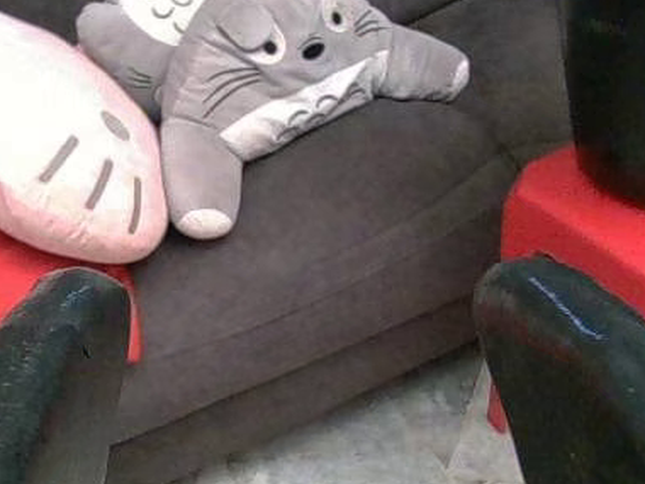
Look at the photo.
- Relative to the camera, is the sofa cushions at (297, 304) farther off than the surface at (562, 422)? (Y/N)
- Y
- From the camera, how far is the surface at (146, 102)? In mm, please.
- 954mm
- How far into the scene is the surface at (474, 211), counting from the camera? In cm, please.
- 90.3cm
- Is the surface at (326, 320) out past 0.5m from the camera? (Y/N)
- Y
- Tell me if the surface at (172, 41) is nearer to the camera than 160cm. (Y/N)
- Y
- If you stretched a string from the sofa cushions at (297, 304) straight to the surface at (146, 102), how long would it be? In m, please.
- 0.360m
